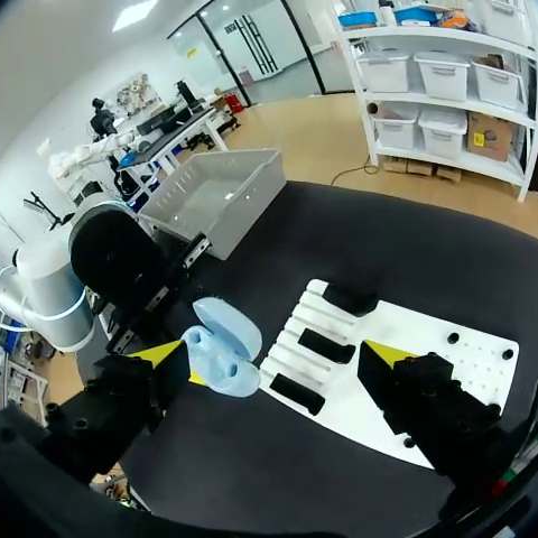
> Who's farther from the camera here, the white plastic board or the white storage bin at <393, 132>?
white storage bin
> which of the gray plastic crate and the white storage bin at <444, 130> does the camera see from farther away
white storage bin
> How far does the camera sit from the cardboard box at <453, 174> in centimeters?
117.5
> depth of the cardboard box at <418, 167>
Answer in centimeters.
133.1
